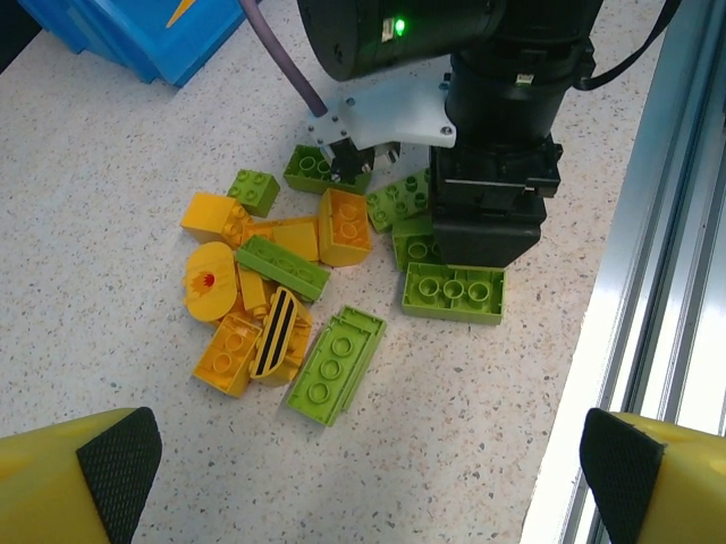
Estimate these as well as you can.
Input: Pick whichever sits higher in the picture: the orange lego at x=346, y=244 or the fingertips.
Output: the orange lego at x=346, y=244
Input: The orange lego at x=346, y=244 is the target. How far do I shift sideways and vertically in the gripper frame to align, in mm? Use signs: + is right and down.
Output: (-17, 51)
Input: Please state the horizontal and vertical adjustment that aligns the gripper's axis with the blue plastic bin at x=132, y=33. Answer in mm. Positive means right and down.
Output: (-214, -85)
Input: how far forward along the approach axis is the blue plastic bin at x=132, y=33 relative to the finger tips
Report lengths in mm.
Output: 372
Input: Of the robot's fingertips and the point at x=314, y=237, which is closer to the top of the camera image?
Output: the point at x=314, y=237
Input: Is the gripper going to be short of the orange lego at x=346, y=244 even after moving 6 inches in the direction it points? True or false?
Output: true
